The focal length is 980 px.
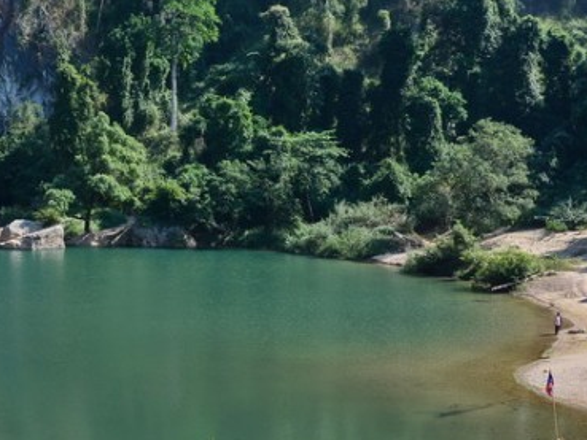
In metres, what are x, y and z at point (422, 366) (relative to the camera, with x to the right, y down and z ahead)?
(4.52, 5.14, 34.24)

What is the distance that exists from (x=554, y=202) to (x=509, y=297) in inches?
777

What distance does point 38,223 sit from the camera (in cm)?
7629

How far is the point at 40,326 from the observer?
132 ft

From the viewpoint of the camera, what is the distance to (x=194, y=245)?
7691 centimetres

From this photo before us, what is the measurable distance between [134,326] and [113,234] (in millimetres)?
37115

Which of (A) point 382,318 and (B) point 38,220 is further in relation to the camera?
(B) point 38,220

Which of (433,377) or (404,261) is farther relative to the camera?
(404,261)

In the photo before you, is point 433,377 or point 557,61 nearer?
point 433,377

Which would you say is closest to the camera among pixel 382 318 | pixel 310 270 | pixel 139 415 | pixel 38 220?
pixel 139 415

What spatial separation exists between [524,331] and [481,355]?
5.55 metres

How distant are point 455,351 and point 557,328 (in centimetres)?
550

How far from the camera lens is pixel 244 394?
29.7 m

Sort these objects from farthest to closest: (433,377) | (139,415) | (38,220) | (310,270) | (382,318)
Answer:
(38,220)
(310,270)
(382,318)
(433,377)
(139,415)

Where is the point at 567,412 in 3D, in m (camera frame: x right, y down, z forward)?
(8.04, 5.66, 28.64)

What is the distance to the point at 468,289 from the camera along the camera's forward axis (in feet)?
175

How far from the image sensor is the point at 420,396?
3011cm

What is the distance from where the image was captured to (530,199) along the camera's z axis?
66.3 metres

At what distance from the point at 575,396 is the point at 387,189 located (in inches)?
1793

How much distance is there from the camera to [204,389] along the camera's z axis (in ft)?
98.9

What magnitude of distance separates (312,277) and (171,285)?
8909 mm

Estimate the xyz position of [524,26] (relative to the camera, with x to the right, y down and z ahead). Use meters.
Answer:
(18.40, -15.39, 80.26)

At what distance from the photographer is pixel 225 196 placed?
76.4 m
